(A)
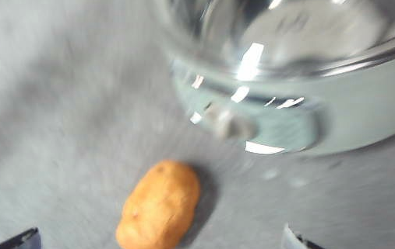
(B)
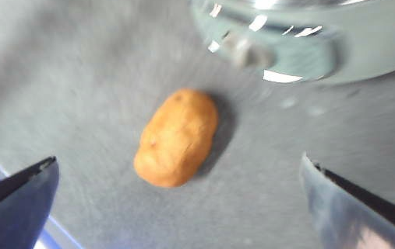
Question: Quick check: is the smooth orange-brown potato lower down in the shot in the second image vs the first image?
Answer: No

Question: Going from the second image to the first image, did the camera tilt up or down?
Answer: Up

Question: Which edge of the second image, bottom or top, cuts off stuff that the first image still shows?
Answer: Top

